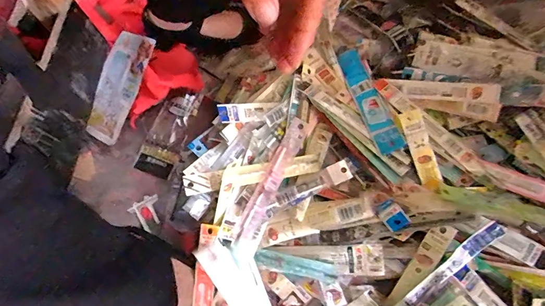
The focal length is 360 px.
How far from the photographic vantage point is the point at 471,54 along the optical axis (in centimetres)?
49.5

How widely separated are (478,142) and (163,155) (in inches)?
18.33

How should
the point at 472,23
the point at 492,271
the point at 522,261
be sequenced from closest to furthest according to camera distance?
the point at 522,261
the point at 492,271
the point at 472,23

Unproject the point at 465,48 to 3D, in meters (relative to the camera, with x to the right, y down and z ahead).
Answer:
(0.266, -0.145, 0.499)

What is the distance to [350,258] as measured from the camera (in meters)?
0.439

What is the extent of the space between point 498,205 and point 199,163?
1.246 feet

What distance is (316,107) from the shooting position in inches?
20.03

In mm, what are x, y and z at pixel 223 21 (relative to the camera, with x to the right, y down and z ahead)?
(-78, -210, 576)

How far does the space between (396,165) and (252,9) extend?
0.315 meters

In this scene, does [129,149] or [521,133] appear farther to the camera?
[129,149]

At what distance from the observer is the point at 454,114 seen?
0.496m

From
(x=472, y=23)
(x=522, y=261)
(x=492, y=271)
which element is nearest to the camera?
(x=522, y=261)

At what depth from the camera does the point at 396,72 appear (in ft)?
1.668

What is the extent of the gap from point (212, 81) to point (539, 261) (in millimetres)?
502

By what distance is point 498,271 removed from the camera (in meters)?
0.463

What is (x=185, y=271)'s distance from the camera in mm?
469

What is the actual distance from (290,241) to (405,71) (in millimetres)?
282

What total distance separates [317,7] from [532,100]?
43.2 centimetres

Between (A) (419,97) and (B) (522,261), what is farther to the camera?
(A) (419,97)

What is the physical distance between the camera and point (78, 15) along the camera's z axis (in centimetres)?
51.6

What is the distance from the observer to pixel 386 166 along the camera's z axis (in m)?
0.454

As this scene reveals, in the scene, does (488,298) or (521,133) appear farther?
(521,133)

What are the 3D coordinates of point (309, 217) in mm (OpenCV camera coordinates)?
(47, 83, 467)
